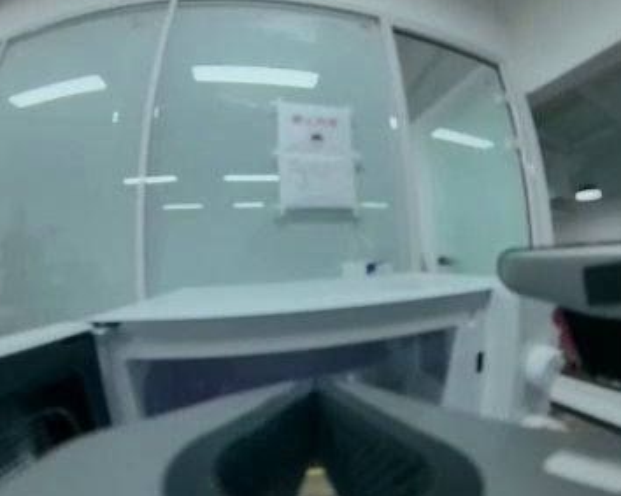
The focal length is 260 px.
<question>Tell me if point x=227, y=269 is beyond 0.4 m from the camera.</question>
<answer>Yes.</answer>
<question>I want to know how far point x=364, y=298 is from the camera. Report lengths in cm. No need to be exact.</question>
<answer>Roughly 20 cm.</answer>
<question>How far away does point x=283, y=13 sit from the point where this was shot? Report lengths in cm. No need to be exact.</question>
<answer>Roughly 105 cm.</answer>
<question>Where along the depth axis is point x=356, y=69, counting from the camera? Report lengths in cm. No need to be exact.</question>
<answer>Roughly 110 cm.</answer>
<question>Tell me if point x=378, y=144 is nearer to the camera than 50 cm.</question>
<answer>No.</answer>
